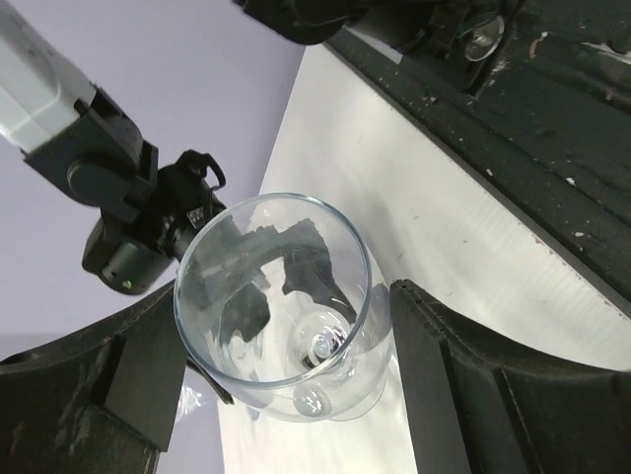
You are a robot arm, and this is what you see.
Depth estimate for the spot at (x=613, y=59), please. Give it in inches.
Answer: I'd estimate 7.3 inches.
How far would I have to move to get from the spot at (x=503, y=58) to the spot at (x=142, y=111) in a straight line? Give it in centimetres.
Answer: About 51.6 centimetres, straight-line.
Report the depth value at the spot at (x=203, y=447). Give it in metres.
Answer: Approximately 0.742 metres.
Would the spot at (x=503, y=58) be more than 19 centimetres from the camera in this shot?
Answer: Yes
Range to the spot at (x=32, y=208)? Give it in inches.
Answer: The spot at (x=32, y=208) sits about 24.5 inches away.
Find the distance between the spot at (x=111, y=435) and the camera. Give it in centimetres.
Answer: Approximately 8.5 centimetres.
